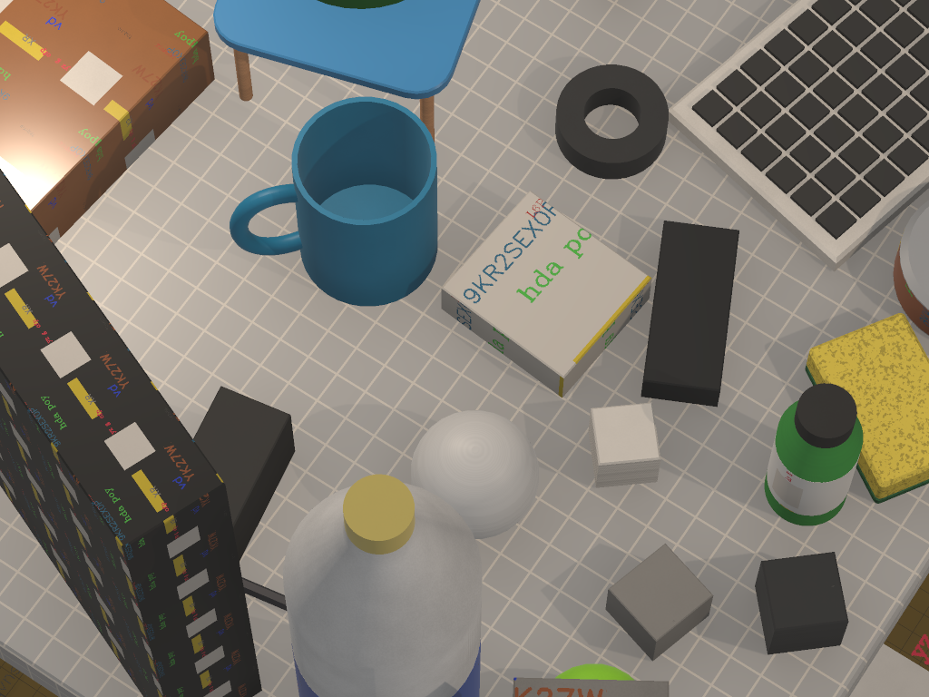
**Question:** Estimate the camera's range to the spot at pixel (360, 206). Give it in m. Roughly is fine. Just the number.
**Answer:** 1.7

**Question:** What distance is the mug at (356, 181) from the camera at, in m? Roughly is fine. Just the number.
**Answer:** 1.7

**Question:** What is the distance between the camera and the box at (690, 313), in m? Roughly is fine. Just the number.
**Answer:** 1.6

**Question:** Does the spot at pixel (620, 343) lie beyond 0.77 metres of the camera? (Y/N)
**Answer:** Y.

